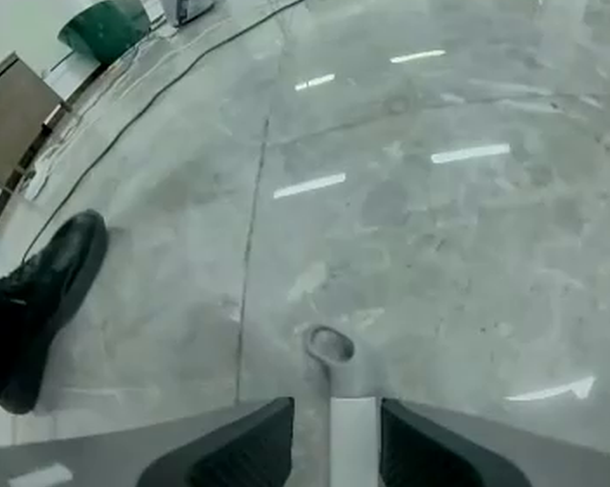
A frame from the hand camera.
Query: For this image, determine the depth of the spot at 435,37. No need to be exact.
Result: Roughly 0.29 m from the viewpoint.
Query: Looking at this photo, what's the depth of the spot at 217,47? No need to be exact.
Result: 0.55 m, roughly.
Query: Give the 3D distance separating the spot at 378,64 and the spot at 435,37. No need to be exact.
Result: My estimate is 0.10 m.
